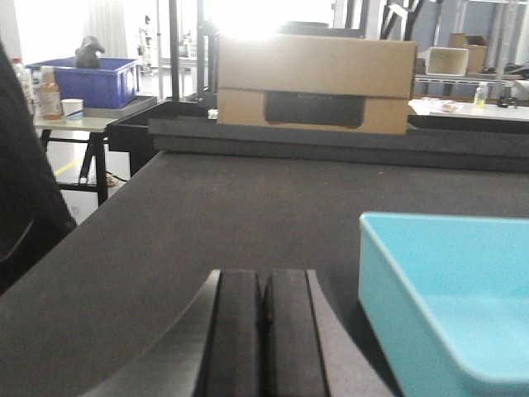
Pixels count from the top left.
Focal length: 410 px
Q: Give the horizontal direction the blue bin seen at (x=443, y=287) has to move in to be centred in the image.
(A) right
(B) left
A: (B)
Q: Find the cardboard box seen at (x=322, y=70) in the image. Is the blue bin seen at (x=443, y=287) to the right or left of it?
(A) right
(B) left
A: (A)
Q: Relative to the cardboard box seen at (x=322, y=70), is the blue bin seen at (x=443, y=287) closer to or farther from the camera?
(A) closer
(B) farther
A: (A)
Q: Does the blue bin seen at (x=443, y=287) need to move down or up in the image so that it reaches the cardboard box seen at (x=322, y=70)?
(A) up
(B) down
A: (A)
Q: Is the cardboard box seen at (x=322, y=70) too broad to fit between fingers with a 0.1 m opening?
(A) No
(B) Yes
A: (B)
